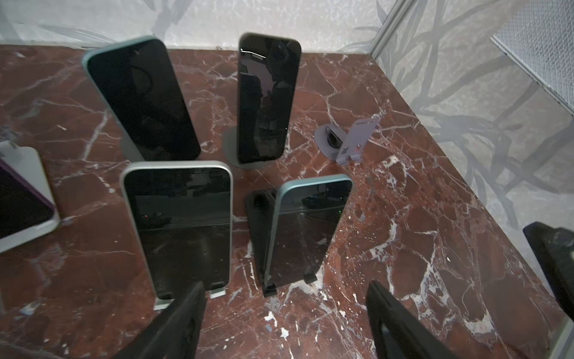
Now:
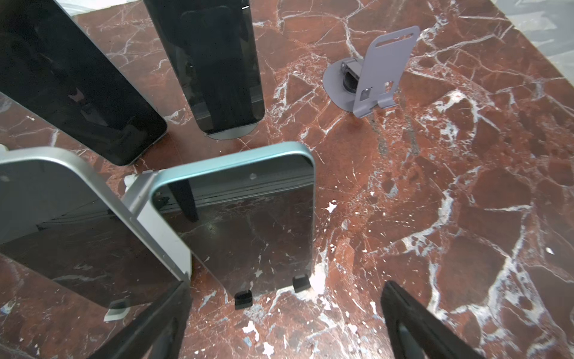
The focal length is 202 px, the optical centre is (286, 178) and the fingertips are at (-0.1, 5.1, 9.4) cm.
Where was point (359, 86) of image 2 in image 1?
[342, 145]
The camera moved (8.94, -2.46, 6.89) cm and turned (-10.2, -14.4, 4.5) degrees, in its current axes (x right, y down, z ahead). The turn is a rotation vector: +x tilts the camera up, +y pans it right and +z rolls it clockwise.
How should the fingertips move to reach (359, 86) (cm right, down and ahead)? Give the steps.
Same point in image 1: (342, 145)
Lens distortion: small
With the camera's turn undone = (342, 145) rotated by (10.2, 14.4, -4.5) degrees = (402, 93)
Parallax in x = 402 - 359 = 43 px
Pixels from centre = 402 - 286 = 116 px
Depth = (focal length · move right - pixels from centre · move ahead) / parallax = (202 · 8.94 - 116 · 6.89) / 43 = (1805.88 - 799.24) / 43 = 1006.64 / 43 = 23.4 cm
Right of the camera ≈ 8.6 cm
Down from the camera ≈ -10.1 cm
Offset = (right, down, depth) - fingertips = (8.6, -10.1, 23.4) - (-0.1, 5.1, 9.4) = (8.7, -15.2, 14.0) cm
Is that point where the fingertips would close? no
